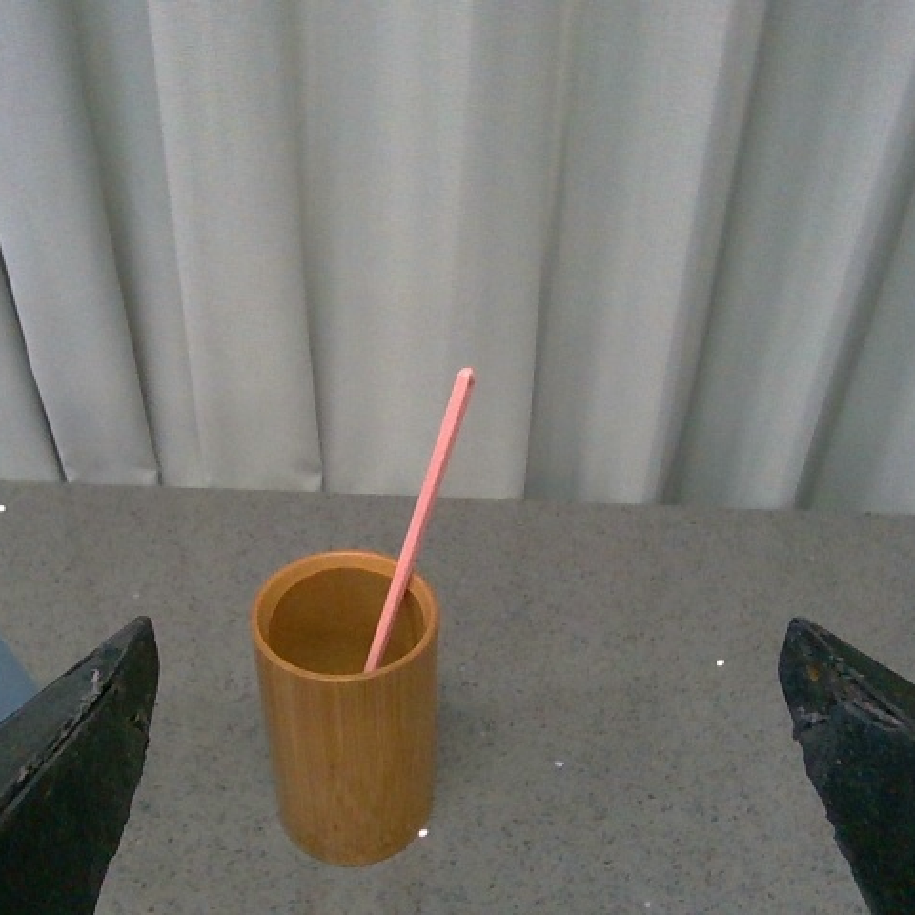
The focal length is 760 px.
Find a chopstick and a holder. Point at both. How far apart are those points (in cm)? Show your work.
Chopstick: pixel (418, 517), depth ≈ 33.8 cm
Holder: pixel (344, 761), depth ≈ 32.0 cm
Difference in the image plane ≈ 10.7 cm
Depth difference = 33.8 − 32.0 = 1.8 cm
Straight-line distance = √(difference in the image plane² + depth difference²) = √(10.7² + 1.8²) = 10.9 cm
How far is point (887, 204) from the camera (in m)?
0.524
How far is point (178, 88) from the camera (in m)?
0.471
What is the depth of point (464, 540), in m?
0.583
